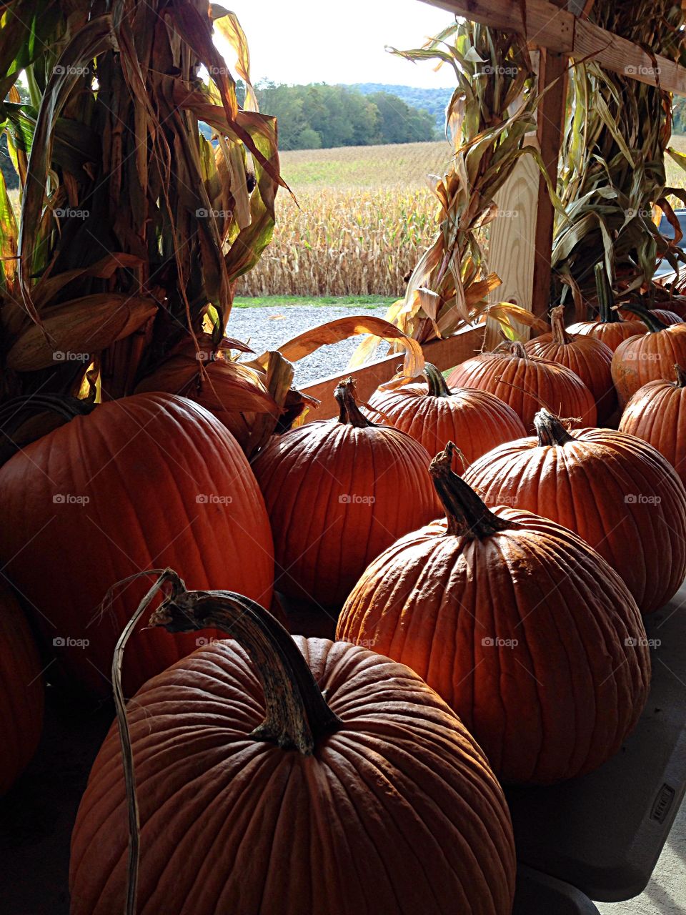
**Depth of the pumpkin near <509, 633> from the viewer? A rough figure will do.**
The distance from the camera to the pumpkin near <509, 633> is 1003 millimeters.

